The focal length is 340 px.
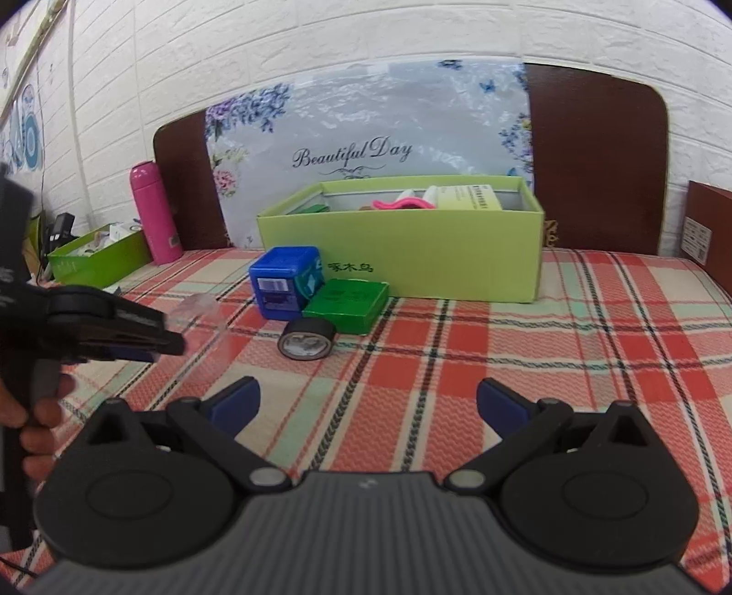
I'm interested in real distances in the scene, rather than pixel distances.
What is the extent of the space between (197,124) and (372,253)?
424 mm

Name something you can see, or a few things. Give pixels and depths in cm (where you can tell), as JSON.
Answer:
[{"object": "cup", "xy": [199, 311]}, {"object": "plaid tabletop", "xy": [572, 348], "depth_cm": 23.5}, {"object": "pink bottle", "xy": [153, 213], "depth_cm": 52.4}, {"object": "flat green box", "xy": [348, 300], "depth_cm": 30.3}, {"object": "big lime-green box", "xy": [412, 256], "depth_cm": 30.7}, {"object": "blue box", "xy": [286, 282], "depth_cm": 29.7}]

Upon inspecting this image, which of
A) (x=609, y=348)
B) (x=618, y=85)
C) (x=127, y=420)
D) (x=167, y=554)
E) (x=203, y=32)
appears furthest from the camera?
(x=203, y=32)

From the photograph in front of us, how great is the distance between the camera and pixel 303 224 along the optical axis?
12.79 inches

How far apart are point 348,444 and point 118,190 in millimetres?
817

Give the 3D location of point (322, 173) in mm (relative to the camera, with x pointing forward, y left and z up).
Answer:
(463, 63, 175)

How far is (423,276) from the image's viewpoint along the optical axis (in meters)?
0.315

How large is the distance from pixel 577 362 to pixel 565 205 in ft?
0.831

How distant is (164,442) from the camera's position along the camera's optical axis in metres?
0.075

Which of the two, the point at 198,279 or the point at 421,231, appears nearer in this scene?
the point at 421,231

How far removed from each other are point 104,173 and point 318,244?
28.77 inches

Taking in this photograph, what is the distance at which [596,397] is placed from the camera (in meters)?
0.189

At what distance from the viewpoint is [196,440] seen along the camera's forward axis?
6.5 centimetres

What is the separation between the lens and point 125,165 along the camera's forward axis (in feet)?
1.955

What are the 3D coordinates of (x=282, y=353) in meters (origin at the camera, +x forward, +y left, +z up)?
(0.269, 0.068, -0.047)

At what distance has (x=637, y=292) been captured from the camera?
27.6 centimetres

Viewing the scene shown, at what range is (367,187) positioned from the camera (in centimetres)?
44.7

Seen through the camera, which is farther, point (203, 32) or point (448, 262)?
point (203, 32)
